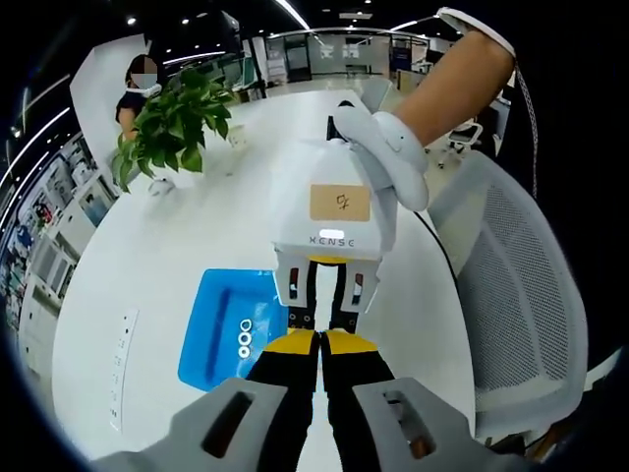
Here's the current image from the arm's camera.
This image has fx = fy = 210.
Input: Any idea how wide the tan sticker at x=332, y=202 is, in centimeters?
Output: 1.5 cm.
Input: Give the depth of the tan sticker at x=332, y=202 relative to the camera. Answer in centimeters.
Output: 8.7 cm.
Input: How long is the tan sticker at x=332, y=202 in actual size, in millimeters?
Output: 26 mm.
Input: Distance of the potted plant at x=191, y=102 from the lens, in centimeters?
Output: 35.6 cm.
